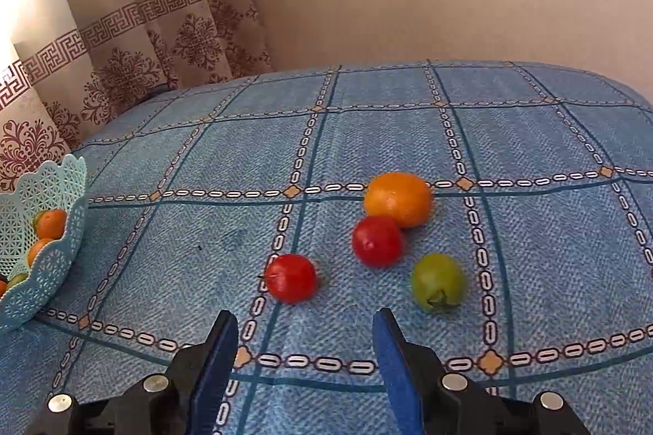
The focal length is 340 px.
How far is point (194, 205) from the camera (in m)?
0.26
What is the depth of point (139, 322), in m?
0.19
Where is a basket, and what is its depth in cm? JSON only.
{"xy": [46, 194], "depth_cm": 29.2}
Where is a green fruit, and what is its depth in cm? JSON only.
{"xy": [438, 281], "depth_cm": 15.1}
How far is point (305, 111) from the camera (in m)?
0.34
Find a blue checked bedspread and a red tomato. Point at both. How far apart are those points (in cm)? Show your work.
Blue checked bedspread: pixel (570, 268), depth ~ 15.4 cm
Red tomato: pixel (377, 238), depth ~ 17.8 cm
Gap in the image plane ~ 11.9 cm
Depth gap = 17.8 - 15.4 = 2.4 cm
Distance = sqrt(gap in the image plane**2 + depth gap**2) = sqrt(11.9**2 + 2.4**2) = 12.1 cm
